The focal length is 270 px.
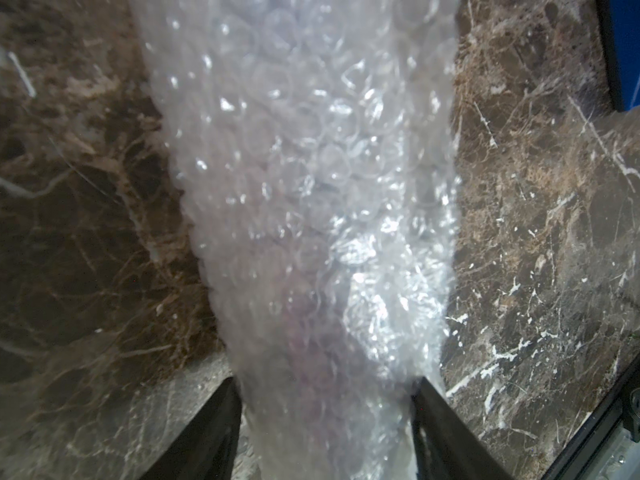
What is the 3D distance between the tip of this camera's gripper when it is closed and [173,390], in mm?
66

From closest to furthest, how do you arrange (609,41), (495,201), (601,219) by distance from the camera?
(495,201) < (609,41) < (601,219)

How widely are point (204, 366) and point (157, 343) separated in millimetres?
21

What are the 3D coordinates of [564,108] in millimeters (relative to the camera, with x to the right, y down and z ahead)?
(193, -98, 209)

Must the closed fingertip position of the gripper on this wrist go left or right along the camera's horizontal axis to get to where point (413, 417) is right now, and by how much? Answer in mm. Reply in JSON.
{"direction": "right", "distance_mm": 29}

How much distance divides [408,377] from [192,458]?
2.51 inches

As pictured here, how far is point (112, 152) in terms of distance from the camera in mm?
98

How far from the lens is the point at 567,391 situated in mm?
251

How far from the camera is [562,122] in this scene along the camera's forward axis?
209mm

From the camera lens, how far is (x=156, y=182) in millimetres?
104

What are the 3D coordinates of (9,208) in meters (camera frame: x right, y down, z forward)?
(-0.102, -0.010, 0.089)

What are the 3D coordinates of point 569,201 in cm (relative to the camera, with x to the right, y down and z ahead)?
(21.1, -3.1, 22.4)

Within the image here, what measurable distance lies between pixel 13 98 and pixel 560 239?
0.333 metres

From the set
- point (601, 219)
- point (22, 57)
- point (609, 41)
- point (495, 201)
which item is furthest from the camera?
point (601, 219)

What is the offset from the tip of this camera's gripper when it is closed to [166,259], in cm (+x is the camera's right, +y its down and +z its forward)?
(-6.3, -4.3, 1.3)

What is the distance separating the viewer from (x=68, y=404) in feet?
0.326

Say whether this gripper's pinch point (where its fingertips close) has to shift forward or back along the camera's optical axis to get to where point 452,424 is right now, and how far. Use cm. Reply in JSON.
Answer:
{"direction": "back", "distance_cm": 2.5}

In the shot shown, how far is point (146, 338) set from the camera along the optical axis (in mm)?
108

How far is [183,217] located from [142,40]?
6.1cm

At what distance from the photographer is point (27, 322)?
0.093m

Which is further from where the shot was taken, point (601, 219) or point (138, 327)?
point (601, 219)

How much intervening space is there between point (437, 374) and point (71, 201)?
0.206 metres

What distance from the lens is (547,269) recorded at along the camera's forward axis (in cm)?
21.9

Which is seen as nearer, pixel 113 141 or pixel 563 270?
pixel 113 141

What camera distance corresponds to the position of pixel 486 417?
20.2cm

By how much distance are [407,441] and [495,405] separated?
0.565 feet

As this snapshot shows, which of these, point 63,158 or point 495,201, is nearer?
point 63,158
